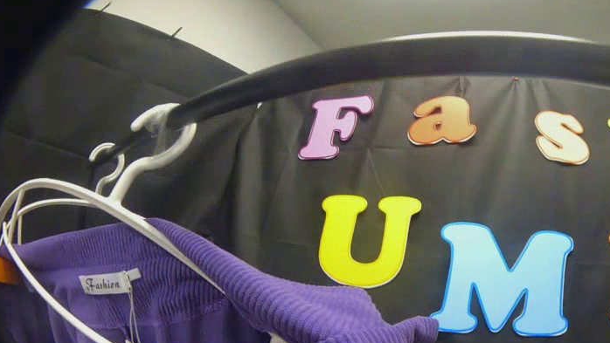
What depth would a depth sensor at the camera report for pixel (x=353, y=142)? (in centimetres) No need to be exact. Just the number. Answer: 100
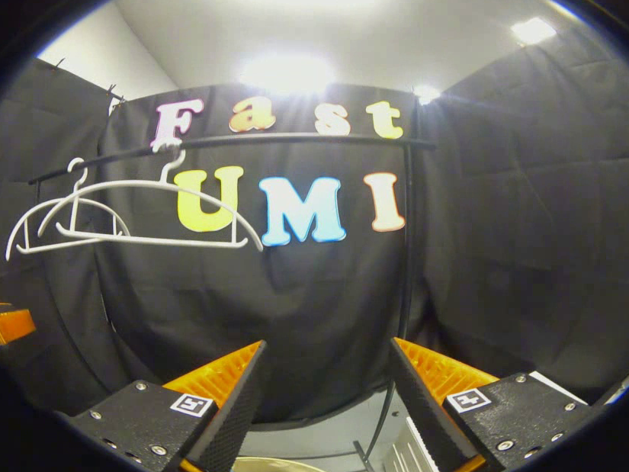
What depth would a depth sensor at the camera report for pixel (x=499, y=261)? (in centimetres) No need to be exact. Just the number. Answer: 66
